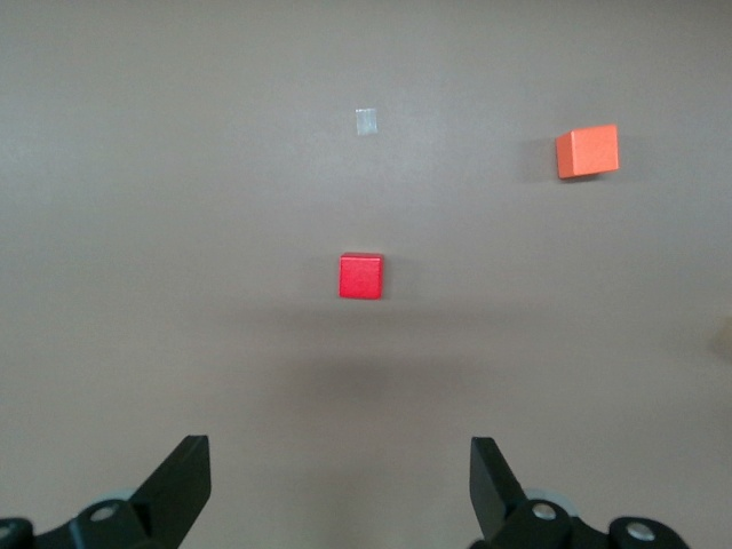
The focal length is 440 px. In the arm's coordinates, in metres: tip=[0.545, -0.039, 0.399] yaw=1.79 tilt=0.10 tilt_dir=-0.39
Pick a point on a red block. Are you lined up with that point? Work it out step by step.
Red block: pixel (361, 269)
Spot straight below the gripper: (379, 280)
Error right in the picture: about -0.020 m
Error up in the picture: about 0.013 m
Picture right, in the arm's axes = (cos(yaw), sin(yaw)) = (cos(1.79), sin(1.79)) = (-0.217, 0.976)
Picture up, in the arm's axes = (-sin(yaw), cos(yaw)) = (-0.976, -0.217)
Move = error right * picture right + error up * picture up = -0.020 * (-0.217, 0.976) + 0.013 * (-0.976, -0.217) = (-0.008, -0.022) m
Goal = tip + move = (0.545, -0.039) + (-0.008, -0.022) = (0.537, -0.061) m
Length of the move = sqrt((-0.008)^2 + (-0.022)^2) = 0.023 m
Lined up (within 0.02 m)? 0.023 >= 0.02, so no
